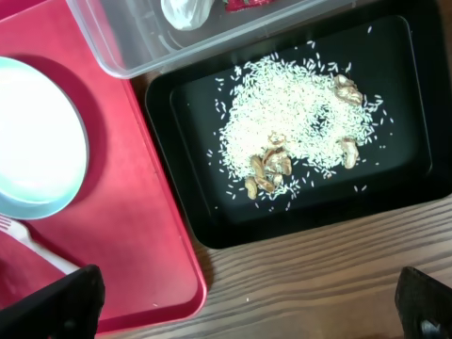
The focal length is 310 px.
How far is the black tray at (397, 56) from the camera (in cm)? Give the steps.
Actual span ≈ 27.8 cm
Opposite edges: (161, 157), (450, 90)
Apparent span = √((450 - 161)² + (157 - 90)²) = 297 px
Depth = focal length × actual span / apparent span = 310 × 27.8 / 297 = 29.0 cm
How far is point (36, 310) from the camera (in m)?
0.066
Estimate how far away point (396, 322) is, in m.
0.365
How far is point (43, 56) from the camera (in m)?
0.331
